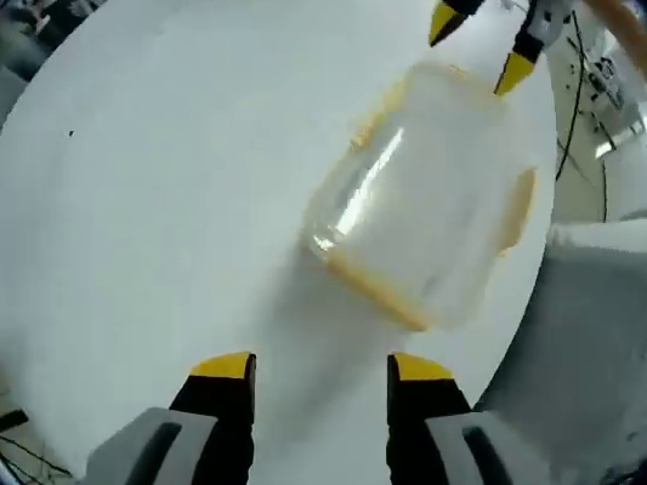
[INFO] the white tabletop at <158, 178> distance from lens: 19.7 cm
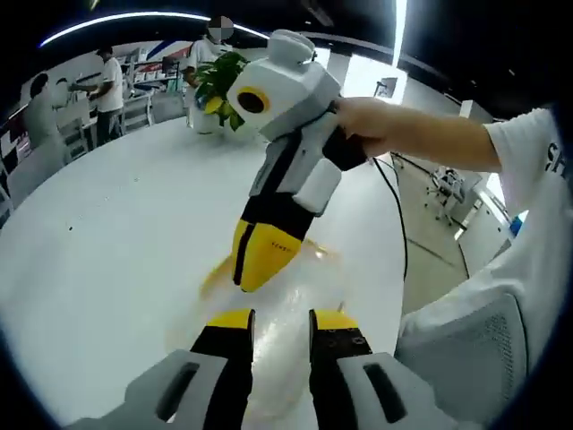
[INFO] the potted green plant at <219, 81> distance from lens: 40.9 cm
